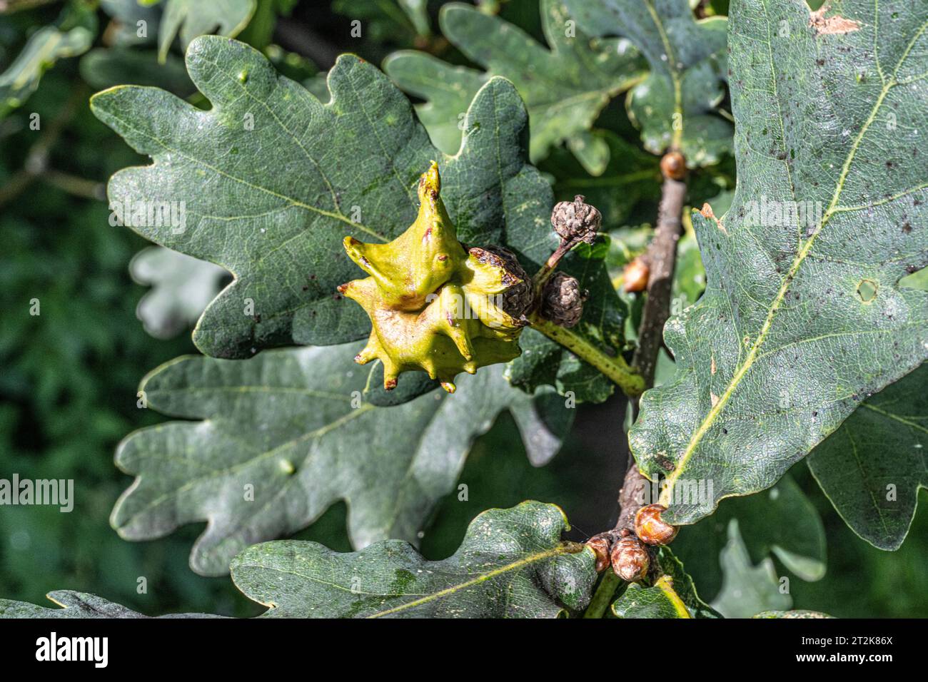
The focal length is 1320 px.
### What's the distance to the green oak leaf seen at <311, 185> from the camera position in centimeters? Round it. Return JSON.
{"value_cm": 15}

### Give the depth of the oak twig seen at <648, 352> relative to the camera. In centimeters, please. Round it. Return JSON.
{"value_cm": 16}

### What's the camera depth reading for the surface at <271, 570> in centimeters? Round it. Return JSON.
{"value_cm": 14}

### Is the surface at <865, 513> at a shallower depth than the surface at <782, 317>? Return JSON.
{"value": false}

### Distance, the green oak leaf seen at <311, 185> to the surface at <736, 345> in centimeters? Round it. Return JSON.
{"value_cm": 5}

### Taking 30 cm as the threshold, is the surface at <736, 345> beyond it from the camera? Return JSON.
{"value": false}

